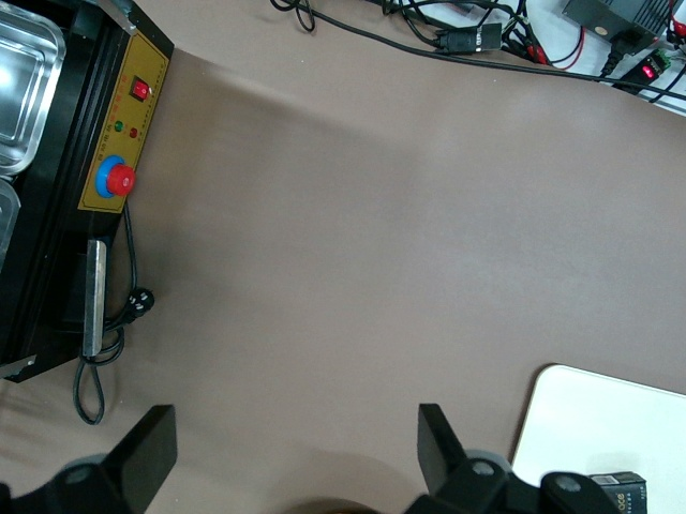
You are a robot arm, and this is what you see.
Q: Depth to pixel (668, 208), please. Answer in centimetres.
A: 60 centimetres
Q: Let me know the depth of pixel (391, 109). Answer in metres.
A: 0.57 metres
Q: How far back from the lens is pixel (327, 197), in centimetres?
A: 58 centimetres
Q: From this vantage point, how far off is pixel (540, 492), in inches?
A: 4 inches
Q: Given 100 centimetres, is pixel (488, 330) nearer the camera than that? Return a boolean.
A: true
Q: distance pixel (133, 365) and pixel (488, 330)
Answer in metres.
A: 0.51 metres
